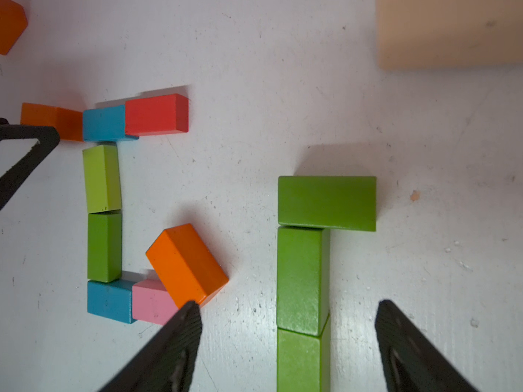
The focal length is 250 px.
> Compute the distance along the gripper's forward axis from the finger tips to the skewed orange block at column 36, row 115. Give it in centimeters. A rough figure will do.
About 18 cm, forward only.
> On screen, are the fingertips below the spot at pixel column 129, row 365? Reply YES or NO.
NO.
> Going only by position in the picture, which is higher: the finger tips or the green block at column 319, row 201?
In the picture, the green block at column 319, row 201 appears higher than the finger tips.
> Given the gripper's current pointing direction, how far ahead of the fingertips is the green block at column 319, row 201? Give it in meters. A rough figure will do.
Close to 0.07 m.
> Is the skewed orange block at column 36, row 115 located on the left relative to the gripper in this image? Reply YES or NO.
YES
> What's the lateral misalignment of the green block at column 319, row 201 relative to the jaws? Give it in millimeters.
Roughly 16 mm to the right for the green block at column 319, row 201.
